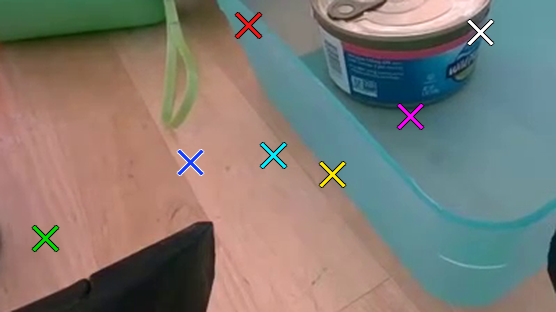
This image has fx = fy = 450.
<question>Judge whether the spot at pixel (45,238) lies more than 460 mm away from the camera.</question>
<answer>no</answer>
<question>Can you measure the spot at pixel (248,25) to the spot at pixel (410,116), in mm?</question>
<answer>~86 mm</answer>
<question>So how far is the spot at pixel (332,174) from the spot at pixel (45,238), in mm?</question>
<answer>I'd say 129 mm.</answer>
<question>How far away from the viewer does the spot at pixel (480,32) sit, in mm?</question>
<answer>The camera is 198 mm from the spot at pixel (480,32).</answer>
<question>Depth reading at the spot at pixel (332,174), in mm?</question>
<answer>199 mm.</answer>
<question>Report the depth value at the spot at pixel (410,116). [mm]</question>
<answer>I'd estimate 214 mm.</answer>
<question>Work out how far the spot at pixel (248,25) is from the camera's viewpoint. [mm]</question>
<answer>Somewhere near 192 mm.</answer>
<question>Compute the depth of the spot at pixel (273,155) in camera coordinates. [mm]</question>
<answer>The camera is 216 mm from the spot at pixel (273,155).</answer>
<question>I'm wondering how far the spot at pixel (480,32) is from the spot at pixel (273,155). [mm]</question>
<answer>I get 111 mm.</answer>
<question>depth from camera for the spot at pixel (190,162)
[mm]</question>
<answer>Estimated at 225 mm.</answer>
